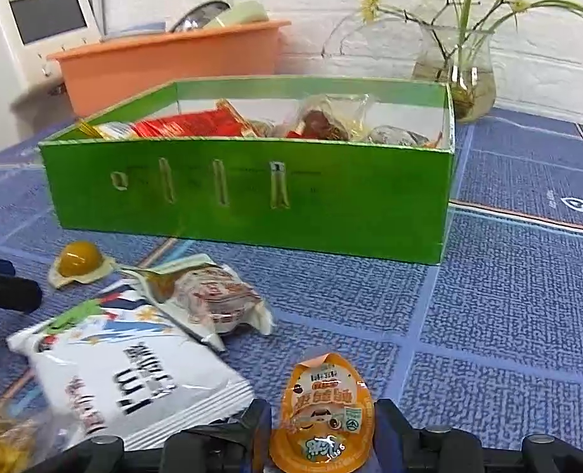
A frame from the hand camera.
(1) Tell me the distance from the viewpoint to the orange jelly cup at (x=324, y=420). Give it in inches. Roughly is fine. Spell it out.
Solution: Five inches
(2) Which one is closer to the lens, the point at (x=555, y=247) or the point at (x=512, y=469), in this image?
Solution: The point at (x=512, y=469)
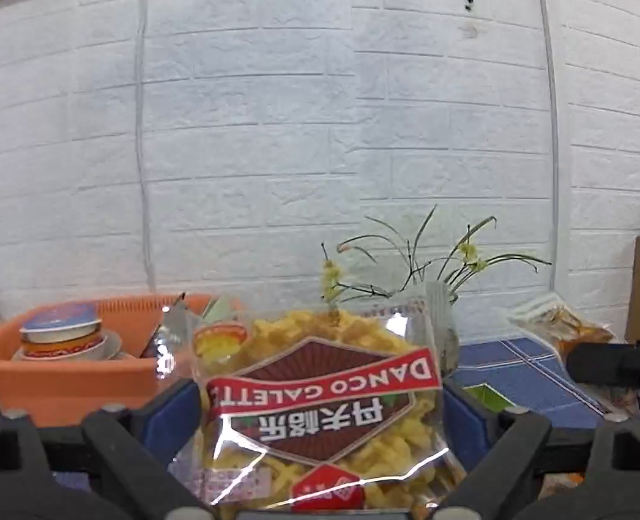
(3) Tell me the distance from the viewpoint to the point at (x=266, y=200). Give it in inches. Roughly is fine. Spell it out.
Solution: Twenty-six inches
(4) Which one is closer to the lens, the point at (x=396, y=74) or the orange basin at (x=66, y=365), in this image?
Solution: The orange basin at (x=66, y=365)
